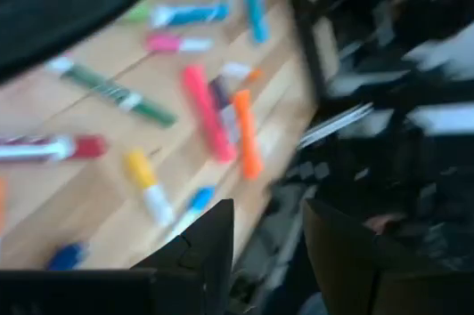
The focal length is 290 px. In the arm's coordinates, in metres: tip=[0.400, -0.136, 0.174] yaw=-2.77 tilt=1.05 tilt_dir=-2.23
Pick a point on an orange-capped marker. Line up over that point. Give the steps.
Orange-capped marker: pixel (241, 97)
Where the gripper would land: (52, 204)
Gap right in the image ~ 0.206 m
Gap up in the image ~ 0.134 m
Image right, in the arm's axes = (cos(yaw), sin(yaw)) = (cos(-2.77), sin(-2.77)) = (-0.932, -0.363)
Image up, in the arm's axes = (-sin(yaw), cos(yaw)) = (0.363, -0.932)
Move = gap right * image right + gap up * image up = 0.206 * (-0.932, -0.363) + 0.134 * (0.363, -0.932) = (-0.143, -0.200) m
New position = tip + move = (0.400, -0.136) + (-0.143, -0.200) = (0.257, -0.336) m
Distance to move = sqrt((-0.143)**2 + (-0.200)**2) = 0.246 m
Lined up to begin with (within 0.02 m)? 0.246 >= 0.02, so no
